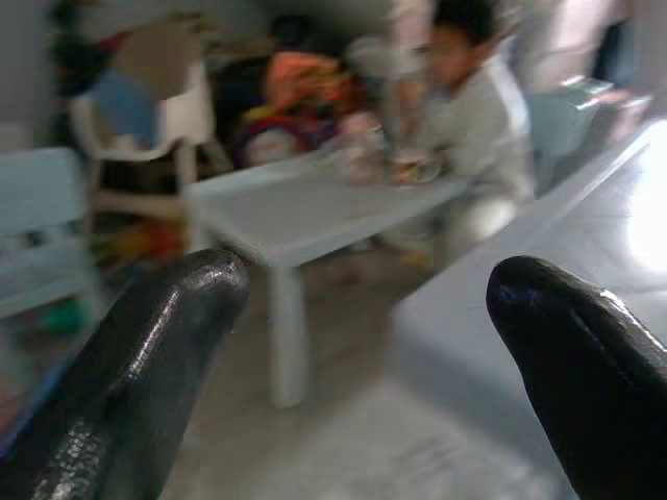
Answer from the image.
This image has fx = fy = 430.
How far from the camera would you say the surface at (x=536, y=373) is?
Roughly 8.6 cm
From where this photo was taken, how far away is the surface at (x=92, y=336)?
Roughly 6.5 cm
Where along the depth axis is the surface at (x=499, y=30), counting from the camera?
Roughly 105.0 cm
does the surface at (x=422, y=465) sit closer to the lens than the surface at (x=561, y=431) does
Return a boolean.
False
